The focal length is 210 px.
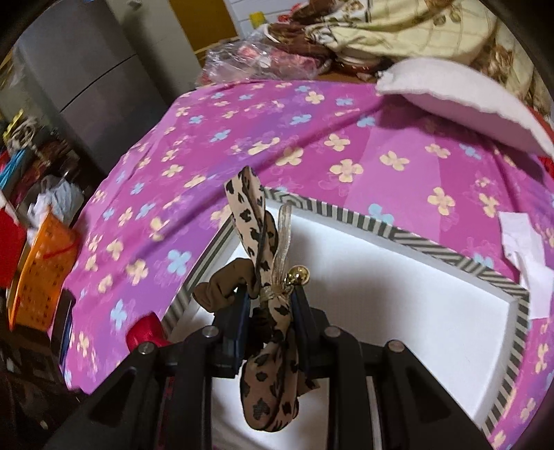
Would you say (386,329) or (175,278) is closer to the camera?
(386,329)

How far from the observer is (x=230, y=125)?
1.264 feet

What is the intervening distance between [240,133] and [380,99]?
0.922 ft

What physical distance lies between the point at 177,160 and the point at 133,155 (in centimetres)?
21.9

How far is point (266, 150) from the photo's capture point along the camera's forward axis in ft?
0.90

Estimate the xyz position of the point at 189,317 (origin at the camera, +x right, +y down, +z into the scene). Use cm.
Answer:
(-8.0, 8.3, 19.6)

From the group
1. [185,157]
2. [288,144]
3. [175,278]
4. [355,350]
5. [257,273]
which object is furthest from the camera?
[185,157]

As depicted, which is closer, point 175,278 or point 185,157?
point 175,278

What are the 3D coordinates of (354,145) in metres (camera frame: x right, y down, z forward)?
(0.125, -0.131, 0.267)

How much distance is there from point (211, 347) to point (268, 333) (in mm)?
39

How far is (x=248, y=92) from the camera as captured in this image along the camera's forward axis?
46.8cm

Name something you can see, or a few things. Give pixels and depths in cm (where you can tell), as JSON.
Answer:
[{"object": "small gold bead", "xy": [300, 275], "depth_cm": 12.1}, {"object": "pale pillow", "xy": [464, 100]}, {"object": "orange basket", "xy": [42, 273]}, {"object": "leopard-print scrunchie", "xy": [258, 239], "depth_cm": 11.7}]

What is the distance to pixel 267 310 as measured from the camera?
106mm

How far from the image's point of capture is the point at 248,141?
33.6cm

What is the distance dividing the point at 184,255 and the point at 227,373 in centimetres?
20.4

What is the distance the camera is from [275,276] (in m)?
0.12

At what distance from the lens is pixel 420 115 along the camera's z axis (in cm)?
26.4

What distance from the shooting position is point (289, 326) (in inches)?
3.95
